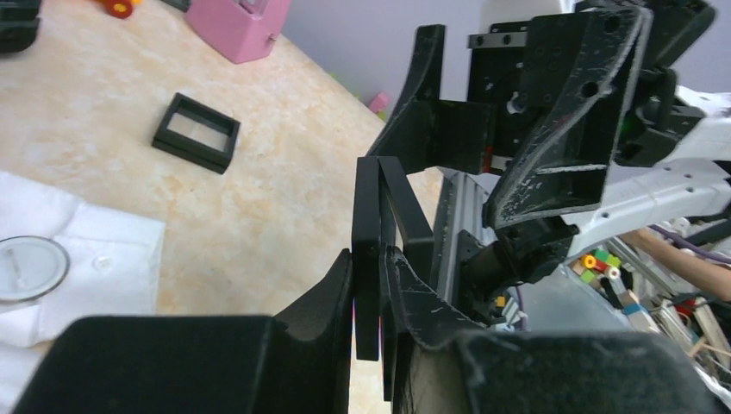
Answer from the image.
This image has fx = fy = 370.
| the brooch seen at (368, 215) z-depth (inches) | 6 |
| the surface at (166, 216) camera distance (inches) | 12 |
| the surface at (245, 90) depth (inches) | 19 |
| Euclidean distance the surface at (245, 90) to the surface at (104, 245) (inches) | 12 |
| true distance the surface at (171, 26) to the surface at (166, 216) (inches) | 12 |
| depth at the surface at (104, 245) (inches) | 10 |
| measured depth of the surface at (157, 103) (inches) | 15 |
